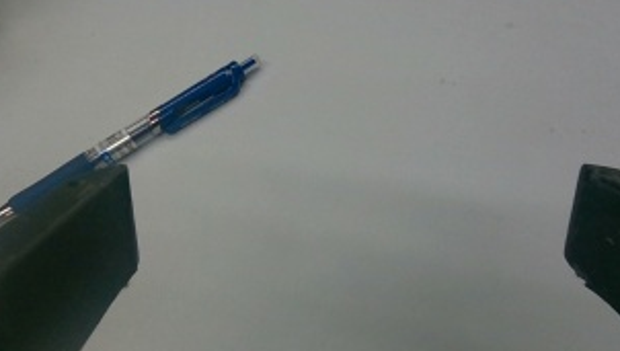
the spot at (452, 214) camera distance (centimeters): 17
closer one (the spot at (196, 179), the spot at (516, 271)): spot at (516, 271)
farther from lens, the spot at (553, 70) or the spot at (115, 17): spot at (115, 17)
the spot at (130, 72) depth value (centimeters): 25
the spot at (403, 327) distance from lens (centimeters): 15
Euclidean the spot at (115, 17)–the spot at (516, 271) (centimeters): 27
